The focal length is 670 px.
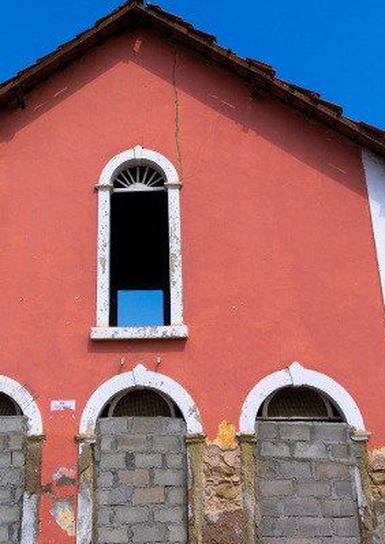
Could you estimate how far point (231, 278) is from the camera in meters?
9.03

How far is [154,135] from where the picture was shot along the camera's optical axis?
959 centimetres

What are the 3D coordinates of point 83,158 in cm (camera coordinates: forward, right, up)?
(950, -157, 165)

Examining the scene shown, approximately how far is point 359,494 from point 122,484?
2877 millimetres

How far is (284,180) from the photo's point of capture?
31.0ft

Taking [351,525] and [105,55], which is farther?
[105,55]

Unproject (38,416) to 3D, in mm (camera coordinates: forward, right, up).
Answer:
(8560, -1960, -1835)

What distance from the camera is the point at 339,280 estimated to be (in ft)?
29.7

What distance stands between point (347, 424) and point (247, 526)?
175 cm

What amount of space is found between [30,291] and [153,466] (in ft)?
9.19

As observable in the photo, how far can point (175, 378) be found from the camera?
8.63 metres

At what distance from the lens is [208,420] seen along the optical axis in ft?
28.0

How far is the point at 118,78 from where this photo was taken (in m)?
9.88

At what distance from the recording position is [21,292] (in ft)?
29.6

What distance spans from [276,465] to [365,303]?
237 centimetres

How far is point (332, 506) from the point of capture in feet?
27.7

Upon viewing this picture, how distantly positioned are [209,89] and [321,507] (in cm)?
587

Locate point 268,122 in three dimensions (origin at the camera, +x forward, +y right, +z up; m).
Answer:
(9.66, 1.10, 2.19)

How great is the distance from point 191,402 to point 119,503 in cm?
149
